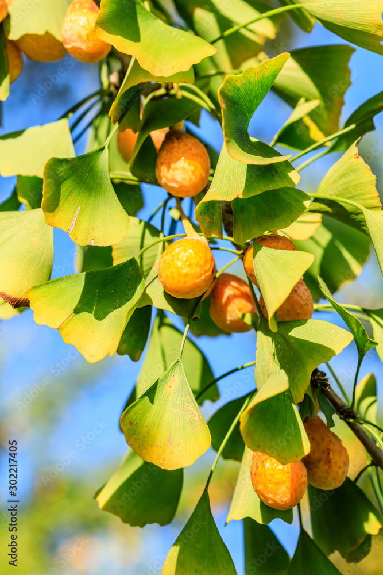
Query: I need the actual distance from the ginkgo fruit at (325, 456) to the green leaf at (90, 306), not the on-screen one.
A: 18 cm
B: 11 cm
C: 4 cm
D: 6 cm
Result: B
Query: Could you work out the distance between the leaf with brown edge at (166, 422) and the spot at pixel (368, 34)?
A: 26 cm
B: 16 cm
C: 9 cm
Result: B
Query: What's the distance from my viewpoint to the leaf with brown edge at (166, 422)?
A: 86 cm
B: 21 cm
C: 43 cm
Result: B
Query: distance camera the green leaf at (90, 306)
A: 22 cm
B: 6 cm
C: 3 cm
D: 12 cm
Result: A
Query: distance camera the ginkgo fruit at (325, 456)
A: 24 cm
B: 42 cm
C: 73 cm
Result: A
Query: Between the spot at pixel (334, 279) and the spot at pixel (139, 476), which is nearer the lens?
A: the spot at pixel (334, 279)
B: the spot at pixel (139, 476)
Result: B
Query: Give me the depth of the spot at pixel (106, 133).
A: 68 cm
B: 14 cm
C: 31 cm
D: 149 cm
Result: C
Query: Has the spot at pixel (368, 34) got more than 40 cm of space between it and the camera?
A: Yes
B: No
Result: B
